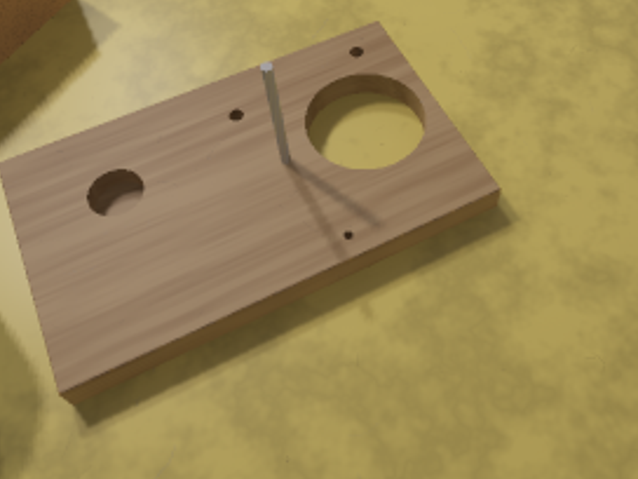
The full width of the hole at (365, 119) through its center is 2 inches.
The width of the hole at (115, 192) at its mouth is 1 inch.
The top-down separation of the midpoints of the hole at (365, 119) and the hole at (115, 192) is 4 inches.
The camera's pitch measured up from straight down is 29°.
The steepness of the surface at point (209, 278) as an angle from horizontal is 0°.
